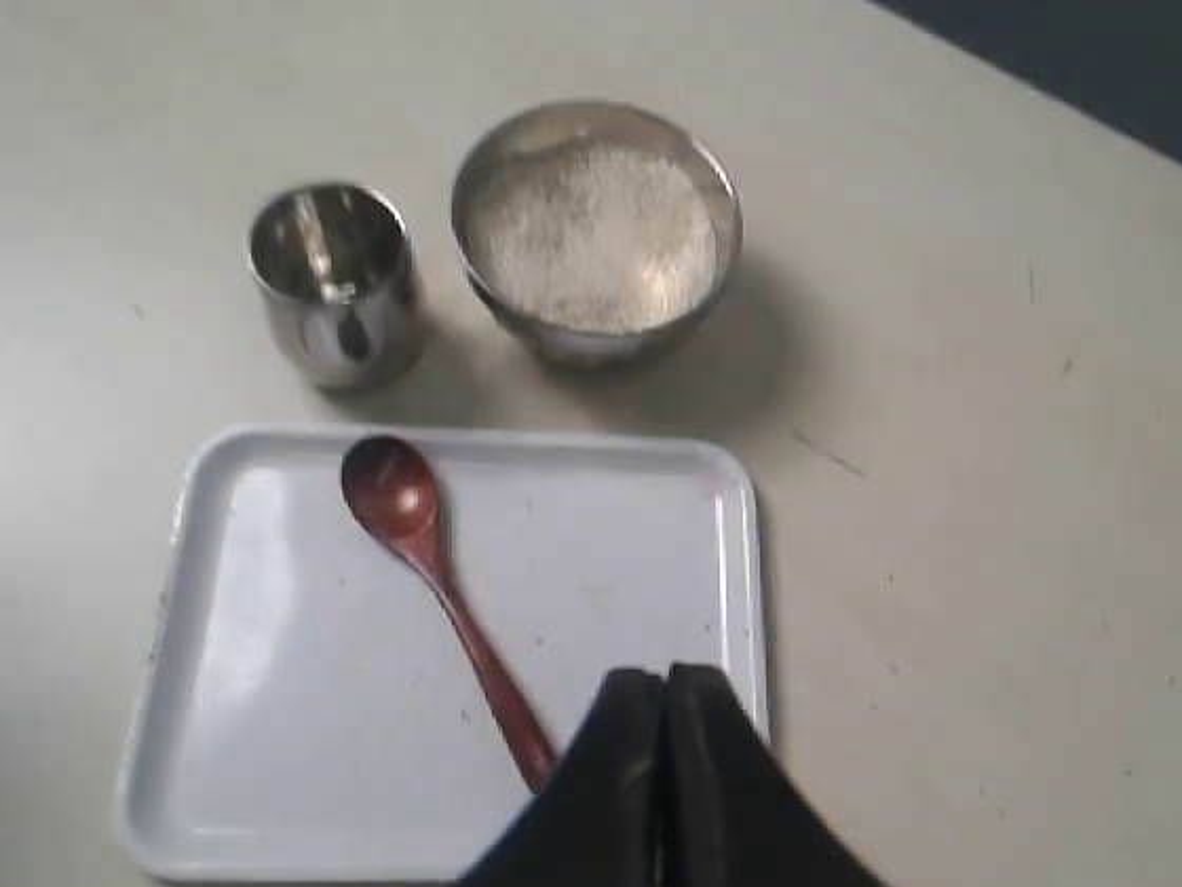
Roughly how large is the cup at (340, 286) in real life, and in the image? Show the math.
Actual span: about 9.4 cm
Edges: (306, 184), (373, 385)
Span in the image = sqrt((373 - 306)^2 + (385 - 184)^2) = 212 px
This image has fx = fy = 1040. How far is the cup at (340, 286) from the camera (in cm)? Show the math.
Distance = focal length * actual span / span in the image = 1040 * 9.4 / 212 = 46.1 cm
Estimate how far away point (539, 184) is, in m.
0.520
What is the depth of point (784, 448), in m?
0.522
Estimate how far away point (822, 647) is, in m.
0.478
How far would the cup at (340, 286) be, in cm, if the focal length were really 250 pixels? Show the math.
Distance = focal length * actual span / span in the image = 250 * 9.4 / 212 = 11.1 cm
